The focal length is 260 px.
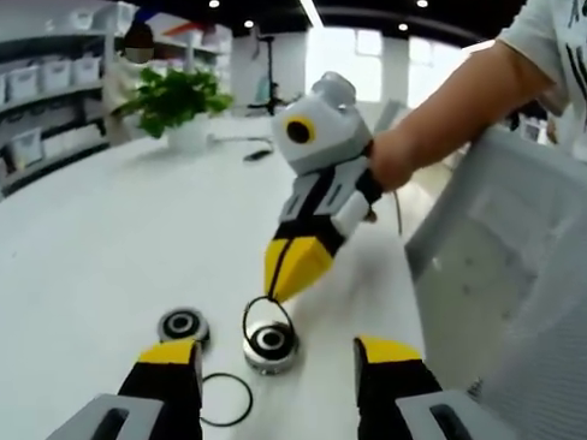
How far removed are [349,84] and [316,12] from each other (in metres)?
4.937

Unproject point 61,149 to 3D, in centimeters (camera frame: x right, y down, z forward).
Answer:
(-213.9, -67.9, 160.0)

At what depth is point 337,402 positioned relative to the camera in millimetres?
143

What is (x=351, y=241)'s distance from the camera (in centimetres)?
32.9

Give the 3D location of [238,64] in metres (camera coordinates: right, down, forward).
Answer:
(-0.996, -2.987, 4.189)

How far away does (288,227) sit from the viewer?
0.214 metres

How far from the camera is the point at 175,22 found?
2.686 m

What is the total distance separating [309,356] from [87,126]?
2.834 meters

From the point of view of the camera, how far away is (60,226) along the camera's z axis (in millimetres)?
332

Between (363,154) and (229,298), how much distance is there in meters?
0.182

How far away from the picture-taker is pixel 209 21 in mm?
3243

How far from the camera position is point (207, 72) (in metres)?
0.709

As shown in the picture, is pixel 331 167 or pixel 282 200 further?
pixel 282 200

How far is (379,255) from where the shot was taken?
0.301 metres

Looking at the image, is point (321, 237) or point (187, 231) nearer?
point (321, 237)

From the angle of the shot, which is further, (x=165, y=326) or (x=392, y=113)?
(x=392, y=113)

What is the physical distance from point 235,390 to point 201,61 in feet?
13.985

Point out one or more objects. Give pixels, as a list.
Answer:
- loose rubber ring (226,399)
- thin black rubber ring (266,311)
